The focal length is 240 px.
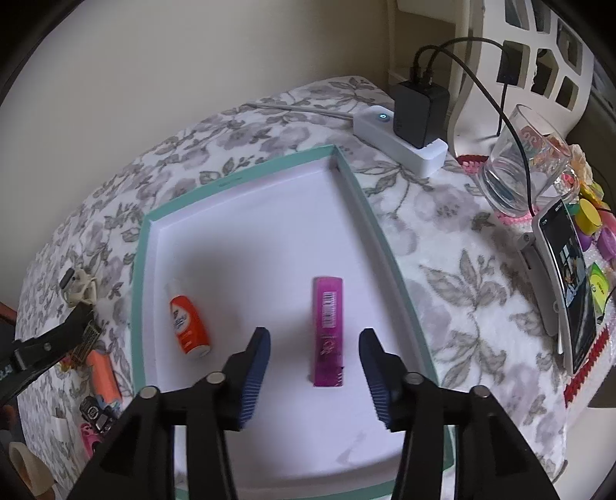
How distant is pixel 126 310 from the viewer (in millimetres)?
212

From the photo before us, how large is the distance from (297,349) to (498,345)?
0.167m

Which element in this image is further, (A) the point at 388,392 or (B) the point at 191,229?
(B) the point at 191,229

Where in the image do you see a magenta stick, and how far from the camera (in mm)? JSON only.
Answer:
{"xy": [328, 331], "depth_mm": 160}

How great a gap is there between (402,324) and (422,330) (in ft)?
0.096

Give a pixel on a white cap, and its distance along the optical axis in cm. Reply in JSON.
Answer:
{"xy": [176, 288], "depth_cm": 19.1}

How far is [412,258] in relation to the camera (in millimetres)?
187

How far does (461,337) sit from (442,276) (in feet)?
0.173

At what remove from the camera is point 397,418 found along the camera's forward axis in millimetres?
62

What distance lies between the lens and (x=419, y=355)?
0.470 ft

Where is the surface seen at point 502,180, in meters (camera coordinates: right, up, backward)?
(0.225, 0.108, -0.197)

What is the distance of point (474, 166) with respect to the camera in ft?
0.753

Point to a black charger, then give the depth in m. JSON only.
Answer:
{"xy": [408, 131], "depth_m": 0.193}

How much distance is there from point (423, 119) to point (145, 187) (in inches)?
15.46

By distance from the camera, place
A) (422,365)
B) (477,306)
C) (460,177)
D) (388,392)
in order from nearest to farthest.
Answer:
1. (388,392)
2. (422,365)
3. (477,306)
4. (460,177)

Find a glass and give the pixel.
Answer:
(520, 165)

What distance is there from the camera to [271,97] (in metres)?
0.343

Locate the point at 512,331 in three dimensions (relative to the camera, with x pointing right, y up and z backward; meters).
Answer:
(0.172, -0.052, -0.145)

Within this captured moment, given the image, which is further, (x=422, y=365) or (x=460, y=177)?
(x=460, y=177)

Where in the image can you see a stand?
(541, 286)

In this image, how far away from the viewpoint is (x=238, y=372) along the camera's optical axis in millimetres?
80

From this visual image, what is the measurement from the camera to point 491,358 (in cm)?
14.1
